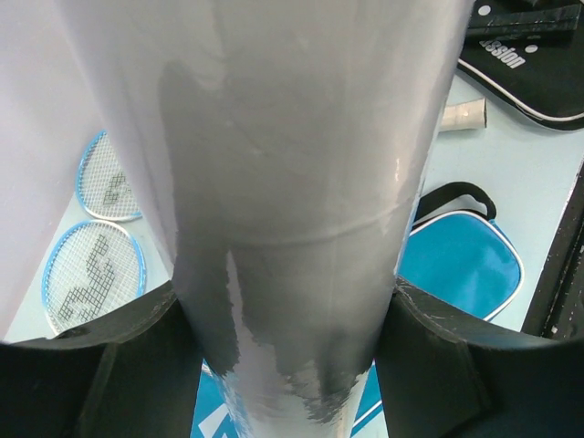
**So how far away from us is the spot at pixel (41,86) in this picture? Use a full sentence.**
The spot at pixel (41,86) sits 22.1 inches from the camera.

**For this image, determine the depth of the spot at pixel (471,23). Use a full sentence.**
Measured from the camera, the spot at pixel (471,23) is 14.9 inches away.

**Which object, the spot at pixel (254,341) or the spot at pixel (320,412), has more distance to the camera? Use a full sentence.**
Of the spot at pixel (254,341) and the spot at pixel (320,412), the one farther from the camera is the spot at pixel (320,412).

**Estimate the distance from the camera to the spot at pixel (106,87). Use a full sentence.**
The camera's distance to the spot at pixel (106,87) comes out to 2.2 inches.

**Does the camera see the spot at pixel (232,245) from a shorter distance than the spot at pixel (66,108)?**
Yes.

**distance from the spot at pixel (41,86) to the spot at pixel (471,23)? Use a full sentence.**
The segment joining the spot at pixel (41,86) and the spot at pixel (471,23) has a length of 24.4 inches.

